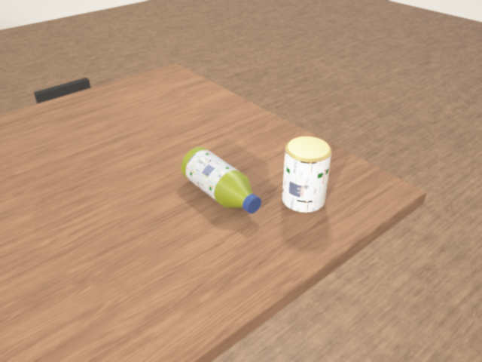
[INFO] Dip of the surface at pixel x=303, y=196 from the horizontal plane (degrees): 90 degrees
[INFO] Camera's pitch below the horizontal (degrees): 36 degrees
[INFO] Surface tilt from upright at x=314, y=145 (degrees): 90 degrees
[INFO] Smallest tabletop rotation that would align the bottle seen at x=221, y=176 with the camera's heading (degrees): 40 degrees
